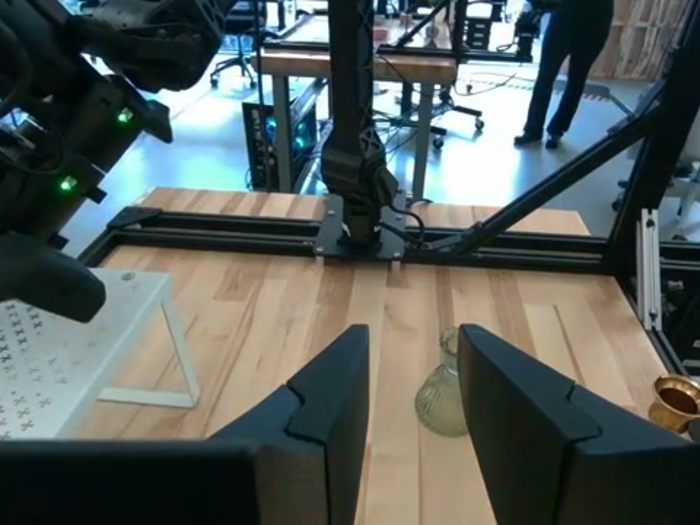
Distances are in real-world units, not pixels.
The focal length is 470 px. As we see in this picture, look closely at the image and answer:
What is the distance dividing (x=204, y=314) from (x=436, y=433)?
0.331 m

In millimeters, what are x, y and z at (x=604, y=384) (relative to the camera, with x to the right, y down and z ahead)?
(285, 136, 510)

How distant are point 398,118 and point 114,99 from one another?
2.902 meters

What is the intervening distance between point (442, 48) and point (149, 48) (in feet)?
6.037

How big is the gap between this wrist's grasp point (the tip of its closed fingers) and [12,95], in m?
0.290

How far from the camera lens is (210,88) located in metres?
4.371

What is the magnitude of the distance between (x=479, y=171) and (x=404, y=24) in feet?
3.631

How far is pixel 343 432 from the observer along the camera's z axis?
0.229ft

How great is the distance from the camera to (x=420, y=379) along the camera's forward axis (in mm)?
523

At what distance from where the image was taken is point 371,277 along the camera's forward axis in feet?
2.222

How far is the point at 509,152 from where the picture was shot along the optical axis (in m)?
3.236

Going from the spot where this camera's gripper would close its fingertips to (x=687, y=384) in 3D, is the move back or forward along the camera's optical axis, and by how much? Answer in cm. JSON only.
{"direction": "forward", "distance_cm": 18.5}

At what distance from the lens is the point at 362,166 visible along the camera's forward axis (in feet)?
1.957

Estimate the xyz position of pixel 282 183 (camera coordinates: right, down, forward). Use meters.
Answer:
(-0.298, -0.352, 2.120)

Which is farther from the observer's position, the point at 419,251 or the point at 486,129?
the point at 486,129

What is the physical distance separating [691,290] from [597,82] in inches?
183.27

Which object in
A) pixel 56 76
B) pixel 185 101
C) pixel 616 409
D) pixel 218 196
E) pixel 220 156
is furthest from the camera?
pixel 185 101

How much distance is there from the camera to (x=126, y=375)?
53.4 centimetres

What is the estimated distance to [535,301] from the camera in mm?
630

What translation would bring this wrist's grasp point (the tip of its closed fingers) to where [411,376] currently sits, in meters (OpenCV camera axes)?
(0.055, 0.108, 0.418)

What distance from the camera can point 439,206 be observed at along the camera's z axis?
0.845m

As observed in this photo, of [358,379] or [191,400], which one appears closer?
[358,379]

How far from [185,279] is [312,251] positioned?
184 millimetres

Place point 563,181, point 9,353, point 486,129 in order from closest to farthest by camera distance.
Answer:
point 9,353 < point 563,181 < point 486,129

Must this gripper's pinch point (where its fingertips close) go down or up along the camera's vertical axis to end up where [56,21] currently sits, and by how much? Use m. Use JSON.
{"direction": "up", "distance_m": 0.169}

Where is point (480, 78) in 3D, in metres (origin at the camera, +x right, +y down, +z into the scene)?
(1.144, -1.611, 4.077)

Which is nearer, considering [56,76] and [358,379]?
[358,379]
